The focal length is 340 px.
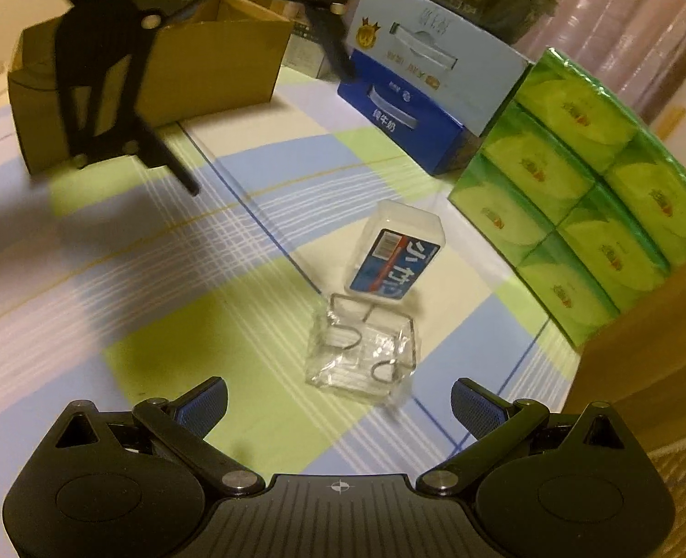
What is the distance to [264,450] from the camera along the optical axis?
0.199 metres

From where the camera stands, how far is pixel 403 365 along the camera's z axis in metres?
0.261

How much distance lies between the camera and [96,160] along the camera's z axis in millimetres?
131

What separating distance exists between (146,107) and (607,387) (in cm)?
92.9

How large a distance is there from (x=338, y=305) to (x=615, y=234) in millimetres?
304

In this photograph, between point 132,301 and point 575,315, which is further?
point 575,315

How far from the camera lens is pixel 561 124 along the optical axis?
28.6 centimetres

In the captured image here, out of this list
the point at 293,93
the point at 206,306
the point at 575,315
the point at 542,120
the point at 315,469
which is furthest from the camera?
the point at 293,93

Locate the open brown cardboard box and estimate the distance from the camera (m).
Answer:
(167, 68), 0.284 m

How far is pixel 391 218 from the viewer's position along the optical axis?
0.782 feet

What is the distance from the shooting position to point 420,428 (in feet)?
0.803

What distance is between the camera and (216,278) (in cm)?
26.0

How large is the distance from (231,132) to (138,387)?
306 millimetres

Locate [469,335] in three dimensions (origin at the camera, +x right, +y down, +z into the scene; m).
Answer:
(0.124, 0.054, 0.315)

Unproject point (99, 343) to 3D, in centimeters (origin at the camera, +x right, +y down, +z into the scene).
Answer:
(-17.2, 4.3, 19.5)

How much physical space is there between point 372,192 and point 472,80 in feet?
0.641

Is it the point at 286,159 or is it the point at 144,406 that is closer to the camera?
the point at 144,406

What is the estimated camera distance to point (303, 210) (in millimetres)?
335
